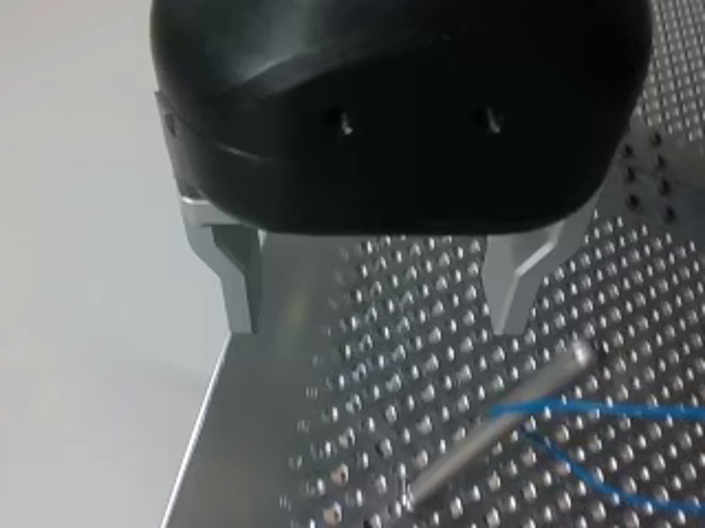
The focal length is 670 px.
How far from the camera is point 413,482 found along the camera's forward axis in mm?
323

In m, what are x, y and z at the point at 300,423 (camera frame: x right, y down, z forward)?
(-0.026, 0.081, 0.338)

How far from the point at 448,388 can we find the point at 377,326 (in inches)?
2.07

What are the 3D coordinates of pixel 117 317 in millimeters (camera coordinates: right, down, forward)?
(-123, 28, 346)

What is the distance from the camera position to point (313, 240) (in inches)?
16.19

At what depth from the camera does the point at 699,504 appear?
378 millimetres

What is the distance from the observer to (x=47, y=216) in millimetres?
372

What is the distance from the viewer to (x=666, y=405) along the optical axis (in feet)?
1.356

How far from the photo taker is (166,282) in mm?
367

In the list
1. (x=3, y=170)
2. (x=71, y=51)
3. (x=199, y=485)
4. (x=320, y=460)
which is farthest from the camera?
(x=71, y=51)

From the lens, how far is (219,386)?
0.337m

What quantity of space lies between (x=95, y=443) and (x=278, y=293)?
12.7cm

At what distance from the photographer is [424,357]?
1.261ft

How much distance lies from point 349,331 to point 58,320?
15.5cm

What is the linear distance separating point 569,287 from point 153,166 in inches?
11.14

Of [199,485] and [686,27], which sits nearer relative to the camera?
[199,485]

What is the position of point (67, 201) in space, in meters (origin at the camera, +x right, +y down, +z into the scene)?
(-0.164, -0.036, 0.382)

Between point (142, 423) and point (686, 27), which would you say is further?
point (686, 27)

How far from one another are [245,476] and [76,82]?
29.2cm

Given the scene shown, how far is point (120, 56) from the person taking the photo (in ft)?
1.568

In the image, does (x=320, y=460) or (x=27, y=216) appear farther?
(x=27, y=216)

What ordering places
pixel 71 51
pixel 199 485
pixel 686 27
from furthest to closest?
pixel 686 27
pixel 71 51
pixel 199 485

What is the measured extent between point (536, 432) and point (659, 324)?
0.139 m
